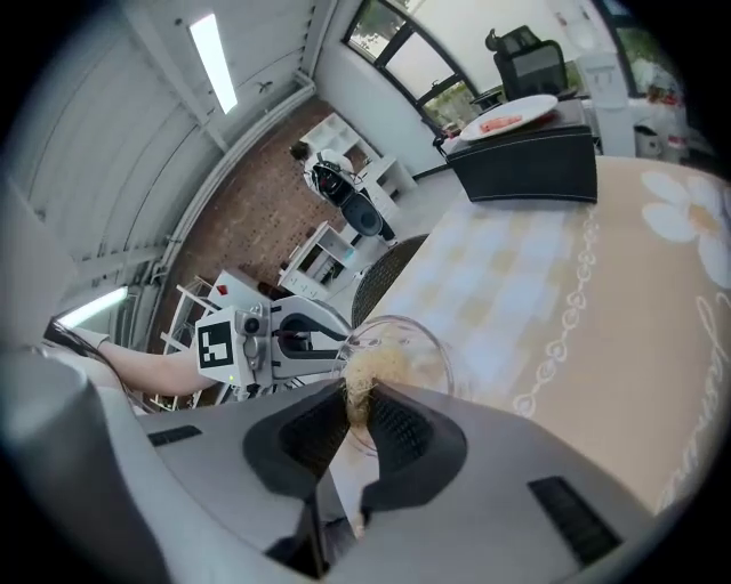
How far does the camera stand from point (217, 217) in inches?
87.54

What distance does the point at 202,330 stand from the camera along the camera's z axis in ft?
0.539

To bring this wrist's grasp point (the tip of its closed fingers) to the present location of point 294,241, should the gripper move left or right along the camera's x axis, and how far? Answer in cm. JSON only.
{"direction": "left", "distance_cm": 115.2}

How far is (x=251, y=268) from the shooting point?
269.7 centimetres

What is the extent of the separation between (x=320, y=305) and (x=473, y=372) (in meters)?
0.170

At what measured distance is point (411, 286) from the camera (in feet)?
0.874

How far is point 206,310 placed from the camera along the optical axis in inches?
79.26

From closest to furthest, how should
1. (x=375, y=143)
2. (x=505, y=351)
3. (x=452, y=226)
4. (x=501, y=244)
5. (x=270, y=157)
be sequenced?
(x=505, y=351) < (x=501, y=244) < (x=452, y=226) < (x=270, y=157) < (x=375, y=143)

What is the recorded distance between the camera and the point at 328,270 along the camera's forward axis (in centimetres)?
301.7

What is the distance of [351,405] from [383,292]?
22.69 inches

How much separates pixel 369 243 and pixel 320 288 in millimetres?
1069

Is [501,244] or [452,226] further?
[452,226]

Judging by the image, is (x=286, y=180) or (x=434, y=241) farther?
(x=286, y=180)

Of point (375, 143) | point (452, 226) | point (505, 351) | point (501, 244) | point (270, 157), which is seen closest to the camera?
point (505, 351)

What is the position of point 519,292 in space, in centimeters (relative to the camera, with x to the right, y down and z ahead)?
(16.2, -0.3, 14.0)

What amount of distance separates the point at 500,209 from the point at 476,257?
9.9cm

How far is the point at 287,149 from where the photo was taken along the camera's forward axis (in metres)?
2.269

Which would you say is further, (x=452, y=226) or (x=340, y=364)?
(x=452, y=226)

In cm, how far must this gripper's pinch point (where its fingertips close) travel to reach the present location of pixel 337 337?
6.8

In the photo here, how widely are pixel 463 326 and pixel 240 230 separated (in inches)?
129.86

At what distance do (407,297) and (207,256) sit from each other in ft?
11.332

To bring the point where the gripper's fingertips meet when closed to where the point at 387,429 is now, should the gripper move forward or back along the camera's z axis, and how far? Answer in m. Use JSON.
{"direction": "back", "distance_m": 0.024}

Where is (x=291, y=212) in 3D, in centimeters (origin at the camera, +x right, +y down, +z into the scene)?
(-117.0, -141.5, 266.6)

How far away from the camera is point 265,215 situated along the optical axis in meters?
2.523

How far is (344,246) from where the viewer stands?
2779mm

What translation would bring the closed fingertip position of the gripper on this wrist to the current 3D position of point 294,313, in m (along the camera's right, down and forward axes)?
(-0.069, -0.033, 0.083)

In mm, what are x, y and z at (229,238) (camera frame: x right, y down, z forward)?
(-2202, -950, 2408)
